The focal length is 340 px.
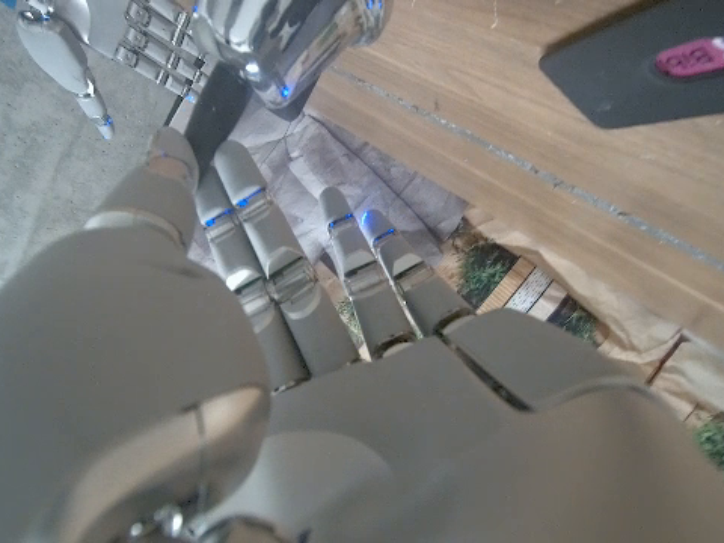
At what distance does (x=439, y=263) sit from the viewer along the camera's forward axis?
2.012 feet

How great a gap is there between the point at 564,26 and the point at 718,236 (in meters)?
0.20

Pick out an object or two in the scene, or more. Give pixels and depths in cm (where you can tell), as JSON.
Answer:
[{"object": "shiny bell", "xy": [290, 36]}, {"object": "speaker", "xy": [684, 61], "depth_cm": 16.1}]

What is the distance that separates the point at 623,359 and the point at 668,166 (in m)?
0.40

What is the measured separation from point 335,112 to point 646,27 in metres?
0.53

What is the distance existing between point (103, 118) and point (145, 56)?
0.256 feet

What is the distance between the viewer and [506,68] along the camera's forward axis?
24.1 centimetres

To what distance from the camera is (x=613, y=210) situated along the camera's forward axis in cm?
33.0

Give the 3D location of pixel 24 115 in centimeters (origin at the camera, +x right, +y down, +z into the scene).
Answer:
(-69.6, -29.6, 64.7)

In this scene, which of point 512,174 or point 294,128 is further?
point 294,128

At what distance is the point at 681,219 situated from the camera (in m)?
0.28

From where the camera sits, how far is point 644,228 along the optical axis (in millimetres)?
326

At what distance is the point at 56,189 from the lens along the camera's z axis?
75.9cm

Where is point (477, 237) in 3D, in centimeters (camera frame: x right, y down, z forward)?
(19.8, -5.4, 60.9)

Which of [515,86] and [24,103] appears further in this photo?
[24,103]

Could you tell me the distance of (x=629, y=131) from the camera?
0.23m

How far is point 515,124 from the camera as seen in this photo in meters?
0.30

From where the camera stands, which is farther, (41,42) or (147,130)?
(147,130)
